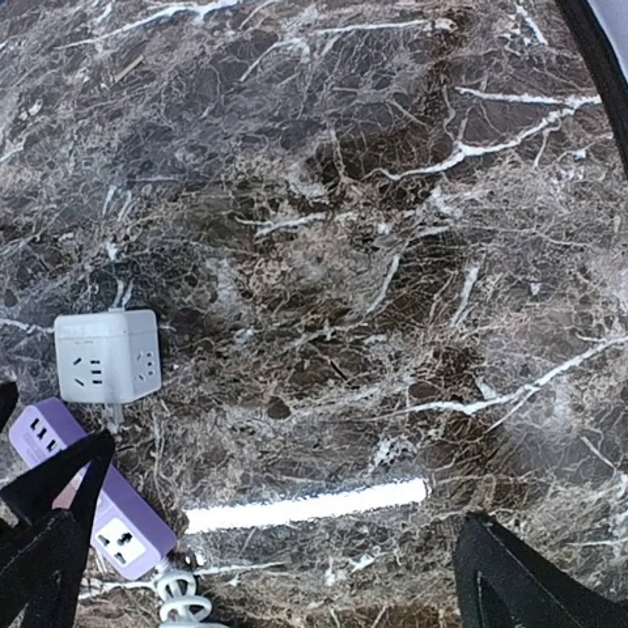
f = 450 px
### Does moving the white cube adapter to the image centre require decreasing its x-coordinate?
no

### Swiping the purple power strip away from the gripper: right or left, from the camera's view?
left

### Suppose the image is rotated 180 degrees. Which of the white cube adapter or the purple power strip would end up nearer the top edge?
the purple power strip

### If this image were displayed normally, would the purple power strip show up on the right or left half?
left

